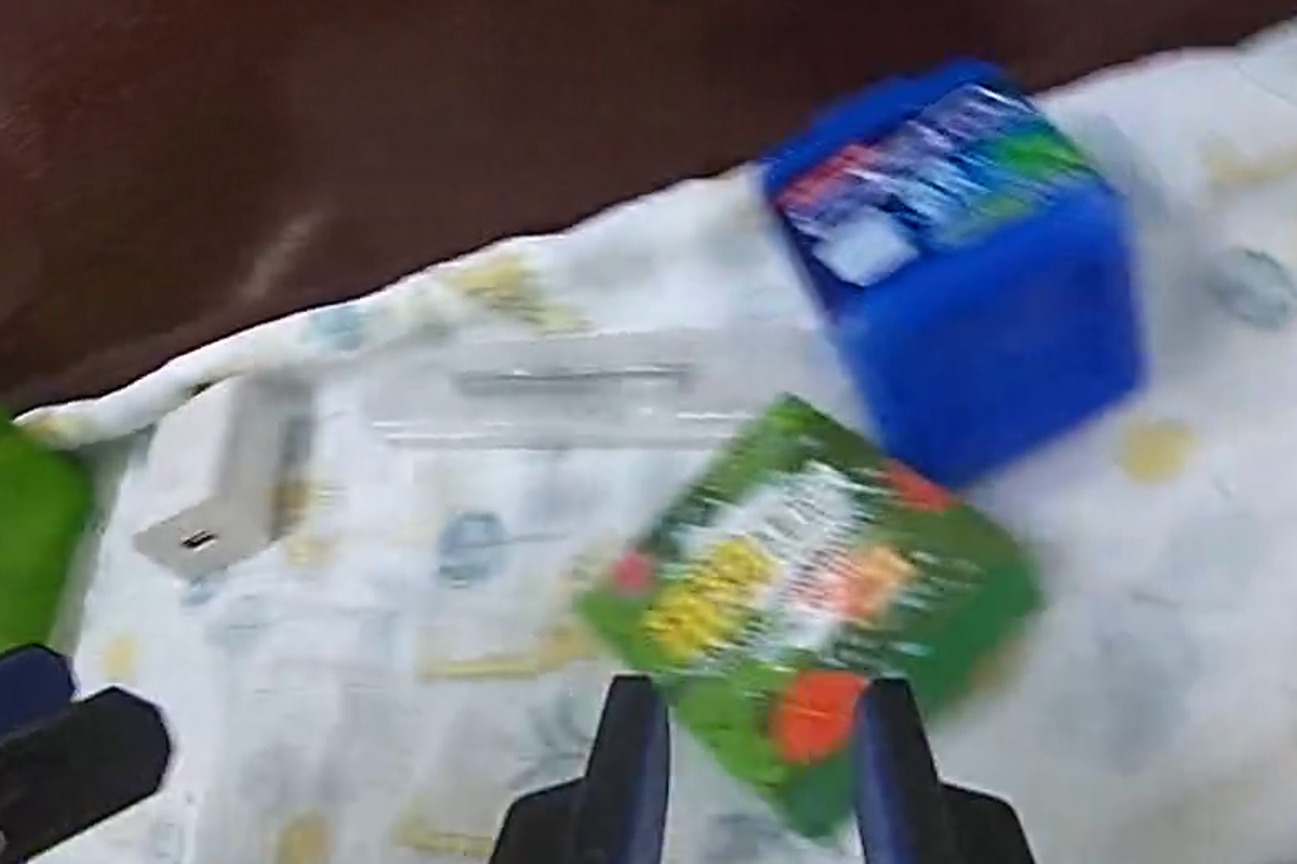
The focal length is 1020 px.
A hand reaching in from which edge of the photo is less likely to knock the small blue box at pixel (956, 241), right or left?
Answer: Left
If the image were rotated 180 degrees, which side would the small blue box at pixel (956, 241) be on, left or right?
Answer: Left
